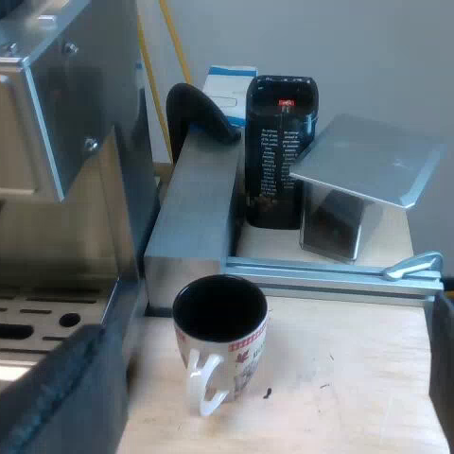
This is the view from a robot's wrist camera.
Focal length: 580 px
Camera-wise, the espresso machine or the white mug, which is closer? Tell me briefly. The espresso machine sits closer.
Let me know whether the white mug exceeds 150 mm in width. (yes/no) No.
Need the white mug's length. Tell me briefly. Around 113 mm, longest side.
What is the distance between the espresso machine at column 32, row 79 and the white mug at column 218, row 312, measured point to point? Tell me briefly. Best guess: 275 mm.
